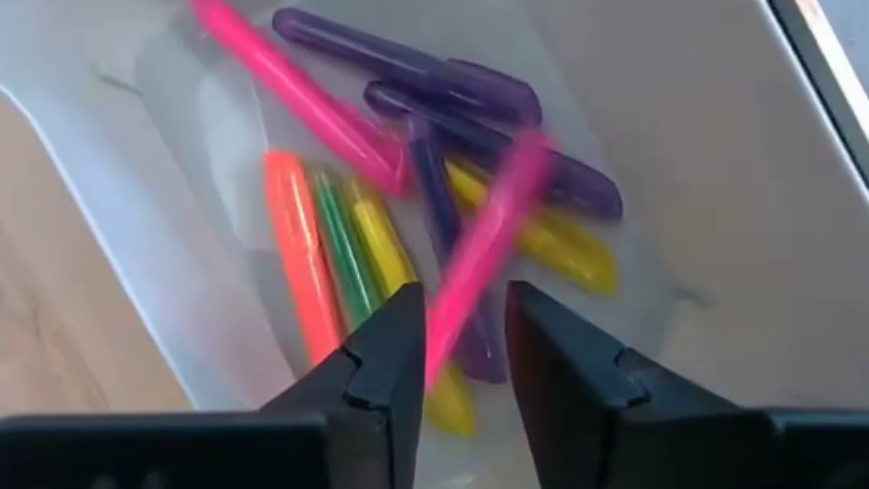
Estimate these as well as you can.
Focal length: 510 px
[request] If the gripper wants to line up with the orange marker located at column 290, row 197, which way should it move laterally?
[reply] Left
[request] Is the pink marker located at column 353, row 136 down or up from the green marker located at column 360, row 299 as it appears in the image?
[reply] Up
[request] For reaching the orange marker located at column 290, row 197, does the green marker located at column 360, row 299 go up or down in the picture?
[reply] Up
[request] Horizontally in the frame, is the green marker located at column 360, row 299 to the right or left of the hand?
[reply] Left
